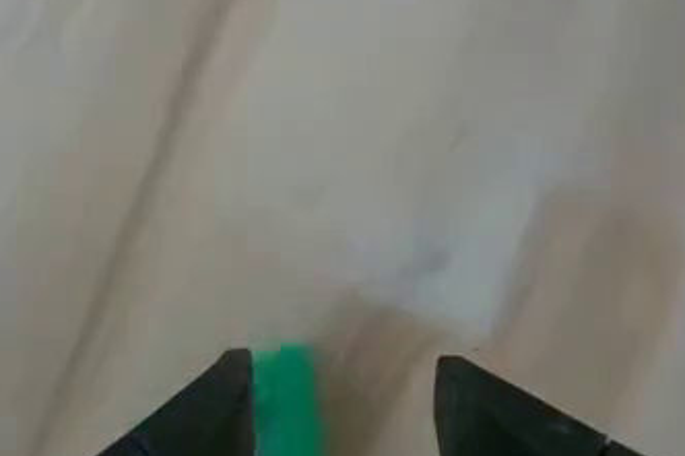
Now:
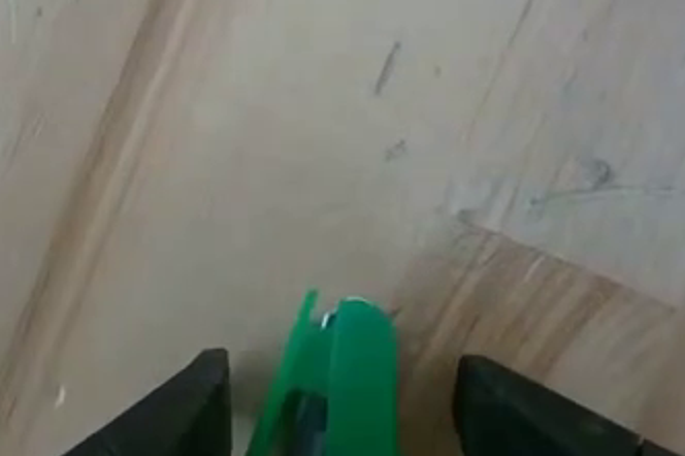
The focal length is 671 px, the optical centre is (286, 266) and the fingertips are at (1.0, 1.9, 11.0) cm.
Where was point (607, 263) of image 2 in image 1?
[443, 316]
